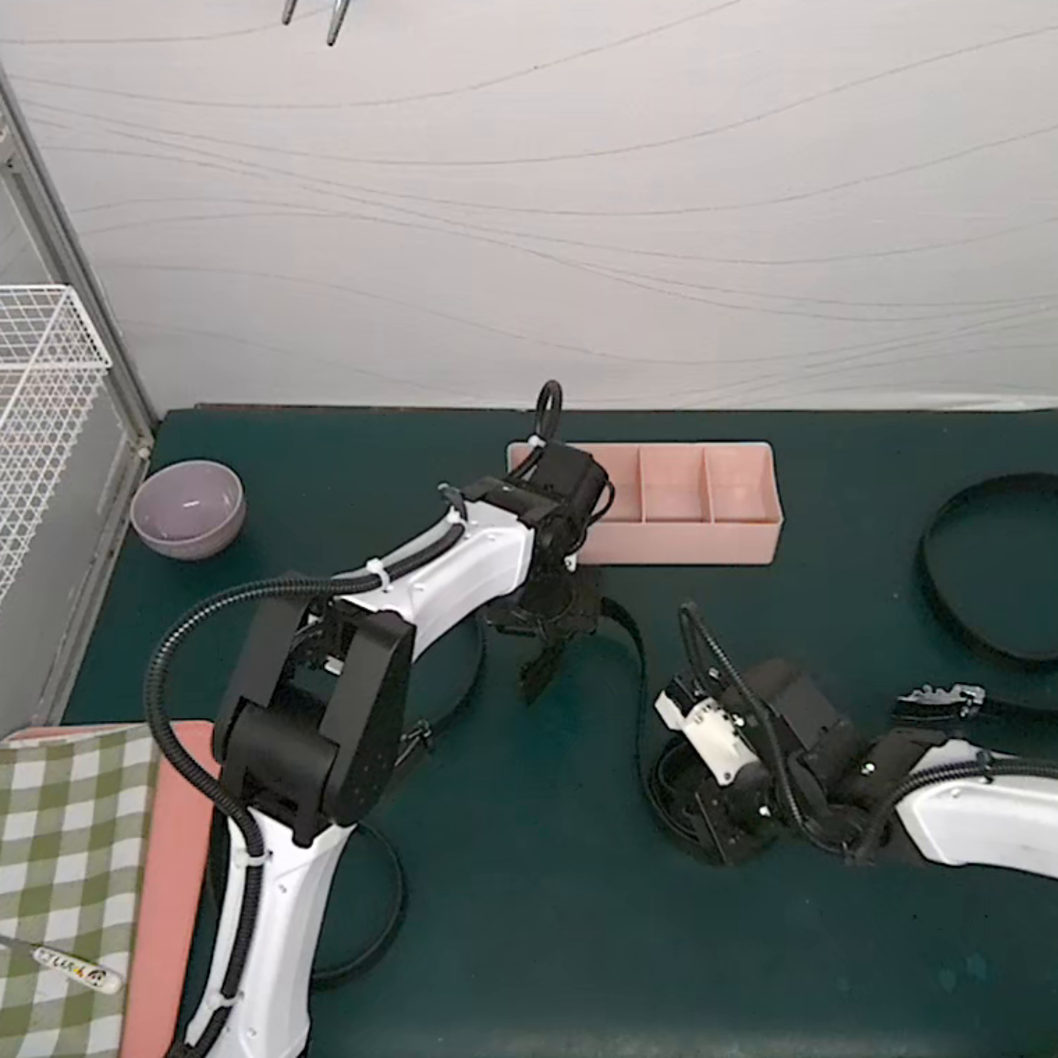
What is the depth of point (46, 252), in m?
1.045
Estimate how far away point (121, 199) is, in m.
1.026
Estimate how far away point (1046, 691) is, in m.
1.006
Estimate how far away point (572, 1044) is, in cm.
79.8
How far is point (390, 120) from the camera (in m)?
0.973
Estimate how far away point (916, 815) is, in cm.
62.1
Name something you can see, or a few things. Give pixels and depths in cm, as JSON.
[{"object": "black belt right side", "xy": [951, 700], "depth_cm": 95.6}, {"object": "green checked cloth", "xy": [60, 835], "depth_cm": 89.5}, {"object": "purple bowl", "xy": [188, 507], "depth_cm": 110.2}]
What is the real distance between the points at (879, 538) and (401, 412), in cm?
58.4
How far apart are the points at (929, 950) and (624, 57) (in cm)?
82.1
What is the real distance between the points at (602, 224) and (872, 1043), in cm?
79.8
